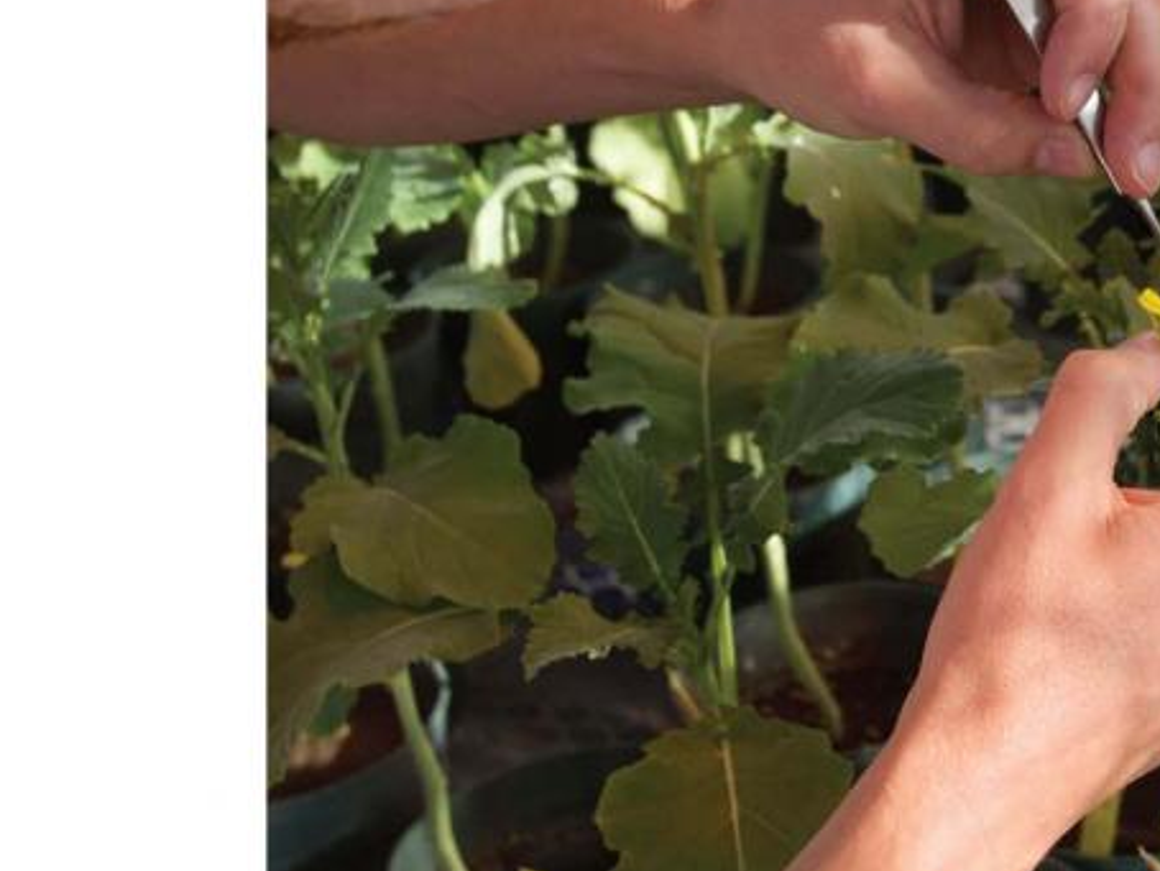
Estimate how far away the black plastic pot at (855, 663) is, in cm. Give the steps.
Edge pixels: (735, 619), (932, 619)
Actual span ≈ 10.7 cm
Span in pixels = 932 - 735 = 197 px
Focal length ≈ 2360 px
Depth = focal length · actual span / span in pixels = 2360 · 10.7 / 197 = 128.2 cm
